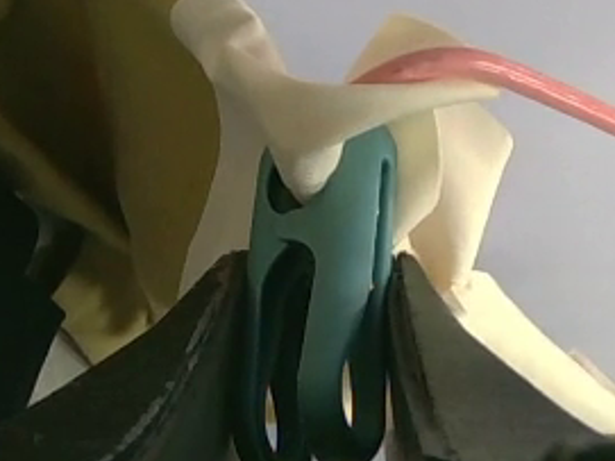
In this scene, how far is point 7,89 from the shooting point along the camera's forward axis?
0.642ft

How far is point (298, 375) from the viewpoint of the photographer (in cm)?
12.0

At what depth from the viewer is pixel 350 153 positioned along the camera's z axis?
12.6 cm

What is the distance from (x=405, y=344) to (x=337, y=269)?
0.02 meters

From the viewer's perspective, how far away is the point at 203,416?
9.7cm

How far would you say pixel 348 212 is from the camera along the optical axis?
12.5cm

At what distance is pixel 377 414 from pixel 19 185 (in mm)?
113

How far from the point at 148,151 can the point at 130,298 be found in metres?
0.07

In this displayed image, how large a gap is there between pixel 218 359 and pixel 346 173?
0.03 m

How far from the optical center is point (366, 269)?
12.4 centimetres

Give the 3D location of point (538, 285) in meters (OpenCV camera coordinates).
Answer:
(0.201, 0.047, 0.771)

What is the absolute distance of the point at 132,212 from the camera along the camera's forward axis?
0.19 metres

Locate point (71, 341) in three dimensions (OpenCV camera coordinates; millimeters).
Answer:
(-62, 29, 240)

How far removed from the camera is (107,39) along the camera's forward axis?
17.0 centimetres

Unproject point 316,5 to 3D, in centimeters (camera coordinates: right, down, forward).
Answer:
(0.7, -17.5, 68.4)

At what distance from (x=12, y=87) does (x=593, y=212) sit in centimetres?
61.6

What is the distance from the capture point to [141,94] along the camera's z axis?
0.17 metres
